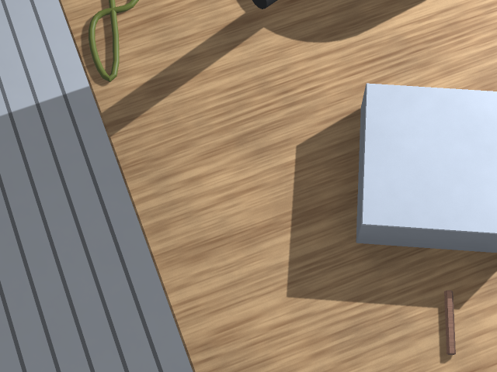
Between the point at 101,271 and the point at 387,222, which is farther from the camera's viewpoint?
the point at 101,271

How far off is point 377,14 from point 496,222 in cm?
27.0

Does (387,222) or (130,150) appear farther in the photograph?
(130,150)

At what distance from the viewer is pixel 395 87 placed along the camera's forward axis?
2.860ft

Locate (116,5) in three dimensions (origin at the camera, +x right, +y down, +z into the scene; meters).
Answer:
(-0.140, -0.190, 0.971)

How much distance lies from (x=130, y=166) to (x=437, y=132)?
296 millimetres

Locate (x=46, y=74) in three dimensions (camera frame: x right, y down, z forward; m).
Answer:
(-0.404, -0.224, 1.841)

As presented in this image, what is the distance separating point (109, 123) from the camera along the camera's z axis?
918mm

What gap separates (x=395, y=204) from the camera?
0.827 m

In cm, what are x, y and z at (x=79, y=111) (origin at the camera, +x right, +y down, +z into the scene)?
(-33.1, -14.7, 180.8)

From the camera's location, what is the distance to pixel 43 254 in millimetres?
1696

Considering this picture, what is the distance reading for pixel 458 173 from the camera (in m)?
0.838

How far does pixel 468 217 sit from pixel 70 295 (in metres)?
1.006

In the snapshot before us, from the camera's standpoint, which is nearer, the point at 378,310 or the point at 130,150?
the point at 378,310

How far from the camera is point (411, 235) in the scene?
2.745 ft

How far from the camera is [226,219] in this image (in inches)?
34.56

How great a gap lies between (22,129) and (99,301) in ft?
1.259

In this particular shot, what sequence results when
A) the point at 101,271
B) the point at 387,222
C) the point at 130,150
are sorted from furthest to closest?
the point at 101,271
the point at 130,150
the point at 387,222

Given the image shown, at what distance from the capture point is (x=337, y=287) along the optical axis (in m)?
0.851

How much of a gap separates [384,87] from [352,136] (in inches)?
2.48

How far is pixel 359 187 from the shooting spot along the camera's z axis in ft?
2.870

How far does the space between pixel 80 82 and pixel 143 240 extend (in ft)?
1.185

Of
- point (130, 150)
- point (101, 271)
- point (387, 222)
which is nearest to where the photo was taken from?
point (387, 222)
